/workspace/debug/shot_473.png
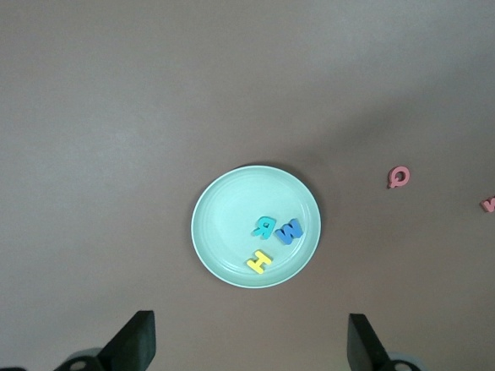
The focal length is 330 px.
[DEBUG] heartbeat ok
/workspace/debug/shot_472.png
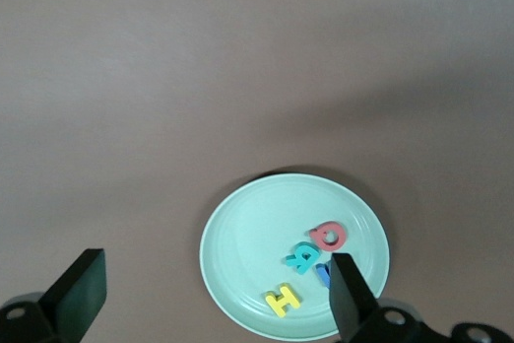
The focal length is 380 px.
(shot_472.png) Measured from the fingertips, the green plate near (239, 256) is 28.2 cm away.
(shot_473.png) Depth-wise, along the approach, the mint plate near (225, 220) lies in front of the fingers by 35.5 cm.
